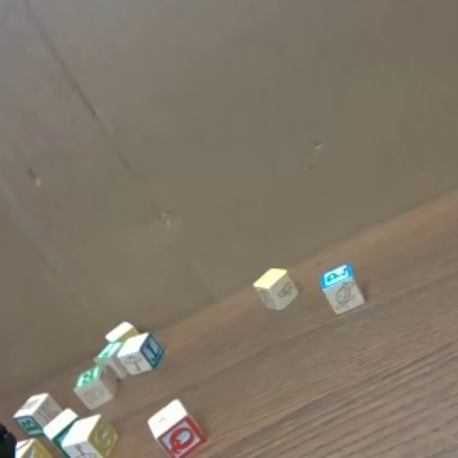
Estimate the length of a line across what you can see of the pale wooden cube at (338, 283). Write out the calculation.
True size ≈ 4.0 cm
Opposite edges: (332, 268), (348, 309)
Size in pixels = sqrt((348 - 332)^2 + (309 - 268)^2) = 44 px
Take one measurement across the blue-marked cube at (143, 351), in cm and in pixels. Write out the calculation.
True size ≈ 4.5 cm
Opposite edges: (120, 363), (159, 344)
Size in pixels = sqrt((159 - 120)^2 + (363 - 344)^2) = 43 px
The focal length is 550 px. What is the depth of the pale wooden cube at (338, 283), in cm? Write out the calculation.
Distance from the camera = focal length * true size / size in pixels = 550 * 4.0 / 44 = 50.0 cm
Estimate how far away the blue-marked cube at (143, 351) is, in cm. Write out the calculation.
Distance from the camera = focal length * true size / size in pixels = 550 * 4.5 / 43 = 57.6 cm
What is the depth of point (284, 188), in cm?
61.5
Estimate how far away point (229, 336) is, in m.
0.566
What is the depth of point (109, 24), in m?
0.538
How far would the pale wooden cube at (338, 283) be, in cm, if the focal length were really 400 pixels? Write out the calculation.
Distance from the camera = focal length * true size / size in pixels = 400 * 4.0 / 44 = 36.4 cm
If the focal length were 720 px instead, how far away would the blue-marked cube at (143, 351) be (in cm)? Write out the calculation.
Distance from the camera = focal length * true size / size in pixels = 720 * 4.5 / 43 = 75.3 cm
